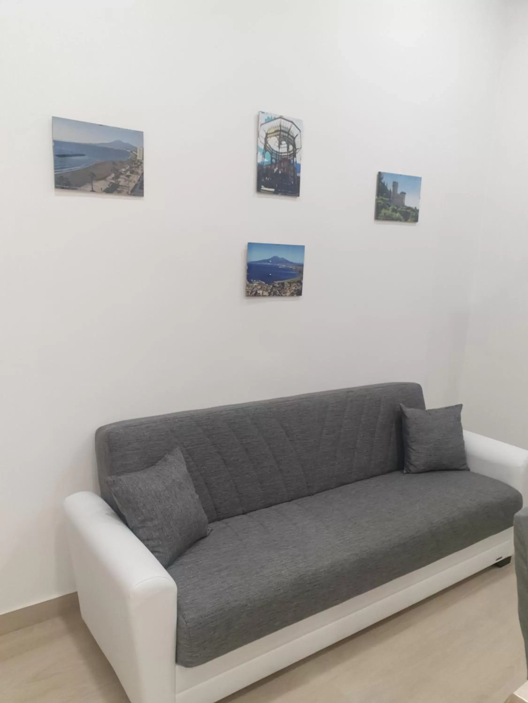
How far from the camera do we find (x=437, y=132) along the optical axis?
3.16m

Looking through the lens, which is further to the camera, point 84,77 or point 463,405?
point 463,405

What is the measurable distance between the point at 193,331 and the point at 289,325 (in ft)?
1.83

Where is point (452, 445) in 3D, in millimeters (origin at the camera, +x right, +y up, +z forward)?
(1014, -508, 2857)

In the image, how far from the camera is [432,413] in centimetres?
293

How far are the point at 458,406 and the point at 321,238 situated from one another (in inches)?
49.0

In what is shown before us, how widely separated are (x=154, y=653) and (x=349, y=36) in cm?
281

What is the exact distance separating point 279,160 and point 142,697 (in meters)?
2.24

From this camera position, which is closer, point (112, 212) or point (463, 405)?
point (112, 212)

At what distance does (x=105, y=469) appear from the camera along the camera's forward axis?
2.14 metres

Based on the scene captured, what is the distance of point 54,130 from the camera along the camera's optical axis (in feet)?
6.48

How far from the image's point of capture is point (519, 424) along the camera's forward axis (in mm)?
3459

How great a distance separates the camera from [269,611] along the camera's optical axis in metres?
1.80

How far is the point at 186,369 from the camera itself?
248 cm

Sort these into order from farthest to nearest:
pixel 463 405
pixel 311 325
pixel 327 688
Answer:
pixel 463 405, pixel 311 325, pixel 327 688

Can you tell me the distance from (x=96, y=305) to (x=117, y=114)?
2.51ft

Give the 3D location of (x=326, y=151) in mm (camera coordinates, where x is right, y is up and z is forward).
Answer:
(319, 1029, 2719)

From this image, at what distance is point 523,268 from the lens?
11.1ft

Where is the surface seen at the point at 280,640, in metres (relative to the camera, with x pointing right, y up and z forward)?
(0.06, -1.04, 1.92)

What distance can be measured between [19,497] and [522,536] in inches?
72.2

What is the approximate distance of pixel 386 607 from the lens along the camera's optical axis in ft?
7.38

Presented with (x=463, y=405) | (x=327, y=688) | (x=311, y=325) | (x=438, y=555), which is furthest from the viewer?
(x=463, y=405)

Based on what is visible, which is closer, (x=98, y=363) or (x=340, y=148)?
(x=98, y=363)
